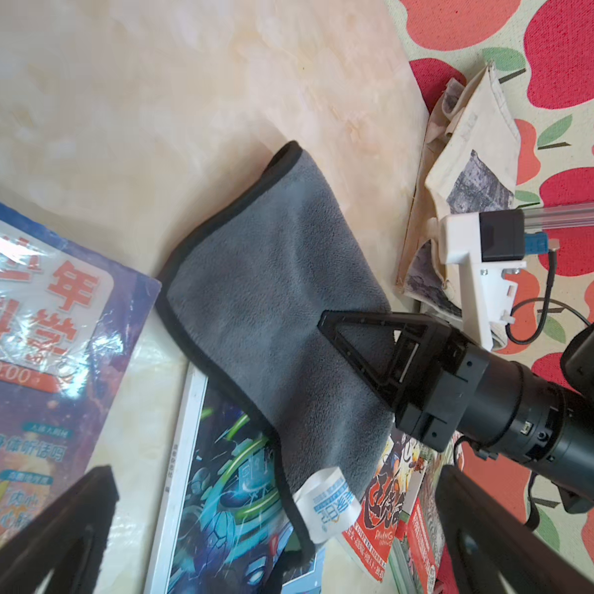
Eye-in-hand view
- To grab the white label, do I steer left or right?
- right
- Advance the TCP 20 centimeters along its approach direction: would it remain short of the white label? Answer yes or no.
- no
